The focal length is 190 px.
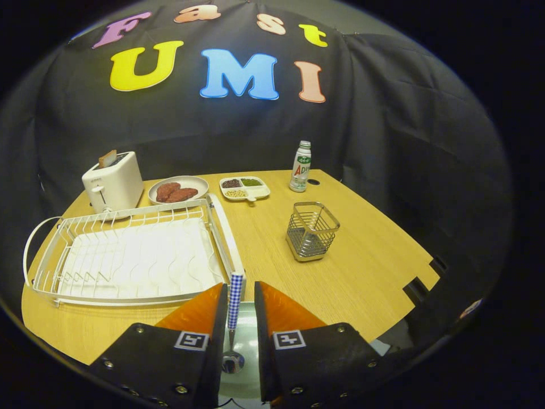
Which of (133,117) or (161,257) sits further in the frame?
(133,117)

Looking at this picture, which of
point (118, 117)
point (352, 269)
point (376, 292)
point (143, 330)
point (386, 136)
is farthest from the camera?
point (386, 136)

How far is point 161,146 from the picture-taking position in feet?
1.921

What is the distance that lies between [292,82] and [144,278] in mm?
979

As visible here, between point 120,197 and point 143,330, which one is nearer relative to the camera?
point 143,330

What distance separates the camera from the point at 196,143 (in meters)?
0.646

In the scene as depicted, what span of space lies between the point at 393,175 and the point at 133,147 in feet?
3.957

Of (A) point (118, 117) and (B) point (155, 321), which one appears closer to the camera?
(B) point (155, 321)

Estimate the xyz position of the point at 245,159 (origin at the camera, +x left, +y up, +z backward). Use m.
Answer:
(0.112, 0.224, -0.775)

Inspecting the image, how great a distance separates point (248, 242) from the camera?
1.284ft

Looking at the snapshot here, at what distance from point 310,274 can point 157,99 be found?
0.795 meters

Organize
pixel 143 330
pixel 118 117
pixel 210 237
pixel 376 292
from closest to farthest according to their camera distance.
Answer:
pixel 143 330, pixel 376 292, pixel 210 237, pixel 118 117

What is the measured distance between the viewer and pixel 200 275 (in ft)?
0.945

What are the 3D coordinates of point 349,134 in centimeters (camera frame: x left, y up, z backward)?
(-45.9, 45.8, -93.5)

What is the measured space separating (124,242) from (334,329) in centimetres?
44.6

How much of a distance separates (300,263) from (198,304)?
281 millimetres

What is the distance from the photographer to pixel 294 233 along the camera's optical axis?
1.247ft

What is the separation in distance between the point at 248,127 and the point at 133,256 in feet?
2.225

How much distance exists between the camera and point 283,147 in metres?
0.832

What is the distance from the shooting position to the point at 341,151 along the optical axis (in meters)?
0.984

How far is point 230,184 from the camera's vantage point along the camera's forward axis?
0.618 metres

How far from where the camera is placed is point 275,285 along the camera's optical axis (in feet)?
0.972

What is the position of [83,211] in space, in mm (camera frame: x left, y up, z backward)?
(627, -18, -379)
